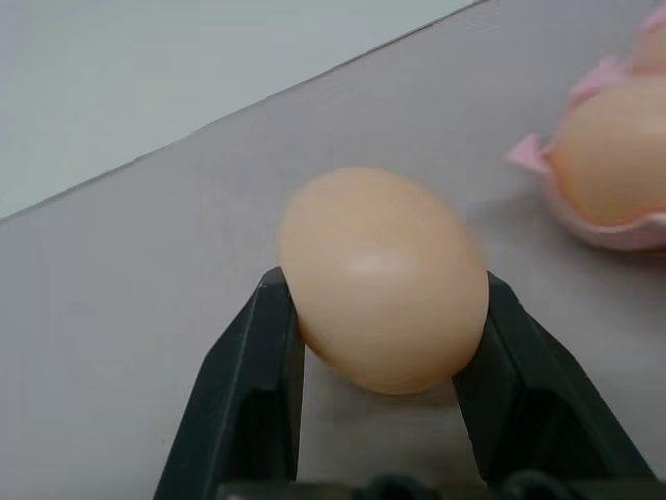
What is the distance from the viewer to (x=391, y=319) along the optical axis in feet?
0.218

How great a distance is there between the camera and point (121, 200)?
0.502 feet

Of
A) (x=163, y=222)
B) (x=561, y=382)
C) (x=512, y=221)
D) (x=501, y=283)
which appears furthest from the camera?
(x=163, y=222)

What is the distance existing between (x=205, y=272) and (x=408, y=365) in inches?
3.07

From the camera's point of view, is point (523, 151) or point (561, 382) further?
point (523, 151)

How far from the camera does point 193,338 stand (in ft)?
0.357

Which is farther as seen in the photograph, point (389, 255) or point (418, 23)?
point (418, 23)

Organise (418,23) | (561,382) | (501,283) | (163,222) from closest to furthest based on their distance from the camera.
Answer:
(561,382), (501,283), (163,222), (418,23)

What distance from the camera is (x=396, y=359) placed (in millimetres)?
67

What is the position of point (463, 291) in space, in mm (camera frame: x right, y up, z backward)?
(22, -7, -69)

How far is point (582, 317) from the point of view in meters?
0.098

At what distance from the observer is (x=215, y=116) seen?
181 mm

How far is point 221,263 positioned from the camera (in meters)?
0.126

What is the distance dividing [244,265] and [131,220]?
0.052 metres

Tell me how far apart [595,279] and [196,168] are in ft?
0.458

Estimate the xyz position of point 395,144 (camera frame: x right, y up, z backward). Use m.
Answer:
(0.023, 0.040, -0.150)

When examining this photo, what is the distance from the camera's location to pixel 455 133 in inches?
5.87

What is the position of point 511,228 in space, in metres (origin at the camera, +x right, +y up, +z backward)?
(0.052, 0.007, -0.118)

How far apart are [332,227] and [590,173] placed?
62 millimetres

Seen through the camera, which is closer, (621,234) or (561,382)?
(561,382)

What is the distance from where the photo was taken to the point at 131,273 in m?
0.128

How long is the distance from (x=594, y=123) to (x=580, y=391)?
63 millimetres
